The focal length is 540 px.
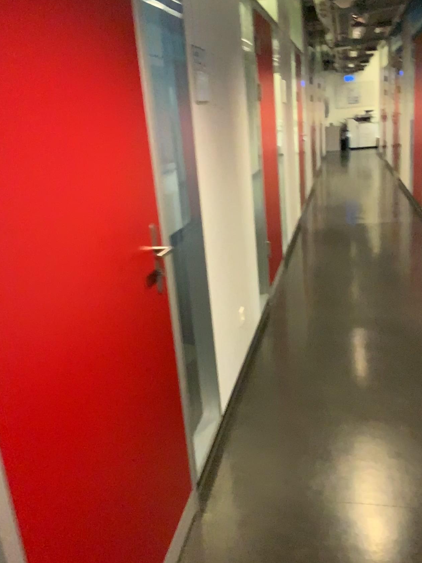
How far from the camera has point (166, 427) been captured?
1736 millimetres

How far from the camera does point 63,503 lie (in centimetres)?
112

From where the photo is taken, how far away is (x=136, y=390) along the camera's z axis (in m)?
1.49

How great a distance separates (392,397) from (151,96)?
6.19 feet

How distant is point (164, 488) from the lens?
5.58 ft

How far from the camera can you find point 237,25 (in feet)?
9.59

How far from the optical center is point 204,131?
2.30 meters

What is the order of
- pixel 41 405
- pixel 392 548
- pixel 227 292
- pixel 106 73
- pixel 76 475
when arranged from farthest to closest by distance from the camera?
pixel 227 292
pixel 392 548
pixel 106 73
pixel 76 475
pixel 41 405

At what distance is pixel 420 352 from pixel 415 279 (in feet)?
4.41

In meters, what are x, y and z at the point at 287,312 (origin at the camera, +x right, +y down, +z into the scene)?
(0.57, 0.23, 3.97)

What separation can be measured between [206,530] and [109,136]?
4.69ft

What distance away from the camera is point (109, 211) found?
4.39 ft

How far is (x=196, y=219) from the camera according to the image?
7.25 feet

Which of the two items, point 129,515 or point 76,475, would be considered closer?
point 76,475

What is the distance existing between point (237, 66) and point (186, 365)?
1786mm

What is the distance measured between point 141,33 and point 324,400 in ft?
6.37

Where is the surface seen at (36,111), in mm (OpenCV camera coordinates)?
(-340, -330, 1040)

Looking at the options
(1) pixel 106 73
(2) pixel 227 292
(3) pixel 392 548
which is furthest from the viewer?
(2) pixel 227 292

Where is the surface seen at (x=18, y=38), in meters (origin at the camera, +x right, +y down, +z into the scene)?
(-0.36, -0.45, 0.99)

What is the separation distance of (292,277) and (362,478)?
2778 mm

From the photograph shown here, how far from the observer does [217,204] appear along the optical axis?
2480 millimetres

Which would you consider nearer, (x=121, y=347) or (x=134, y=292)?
(x=121, y=347)
